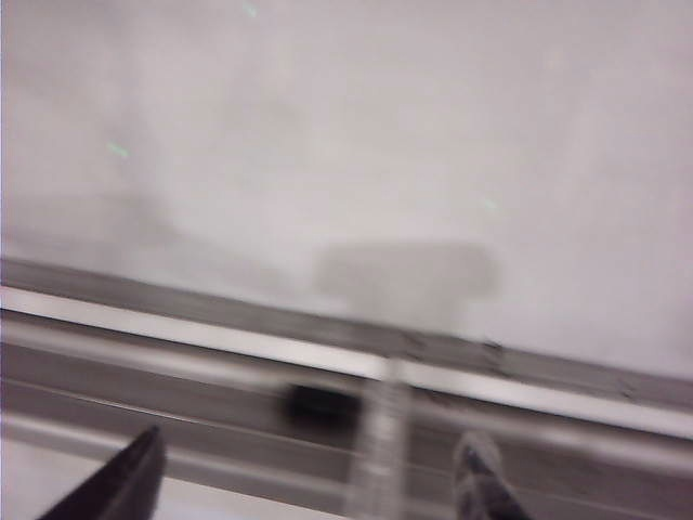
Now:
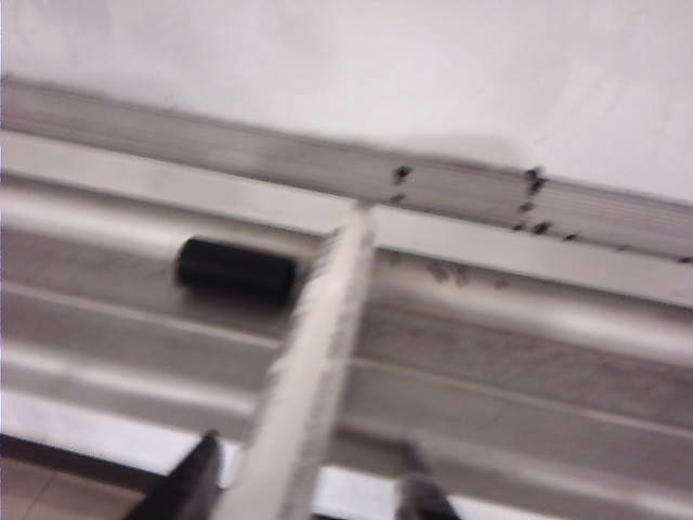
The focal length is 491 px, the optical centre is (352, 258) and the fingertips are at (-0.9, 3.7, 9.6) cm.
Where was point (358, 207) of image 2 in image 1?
[388, 359]
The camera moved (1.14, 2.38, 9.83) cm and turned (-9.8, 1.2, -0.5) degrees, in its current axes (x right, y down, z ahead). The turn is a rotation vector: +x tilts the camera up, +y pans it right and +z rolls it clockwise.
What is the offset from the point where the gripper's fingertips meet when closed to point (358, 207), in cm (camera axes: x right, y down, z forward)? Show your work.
Same point in image 1: (388, 359)
Lens distortion: small
Without the rotation = (388, 359) rotated by (9.8, -1.2, 0.5) degrees = (377, 274)
Shift in y = 274 - 207 = 67 px
Pixels from centre = 274 - 258 = 16 px
Depth = (focal length * move down - pixels from centre * move ahead) / shift = (491 * 2.38 - 16 * 9.83) / 67 = (1168.58 - 157.28) / 67 = 1011.3 / 67 = 15.1 cm
Right of the camera = (x - centre x) * depth / focal length = (358 - 352) * 15.1 / 491 = 0.2 cm
Down from the camera = (y - centre y) * depth / focal length = (207 - 258) * 15.1 / 491 = -1.6 cm
From the fingertips = (right, down, depth) - fingertips = (0.2, -1.6, 15.1) - (-0.9, 3.7, 9.6) = (1.1, -5.3, 5.5) cm
Would closing now pinch that exact spot? no
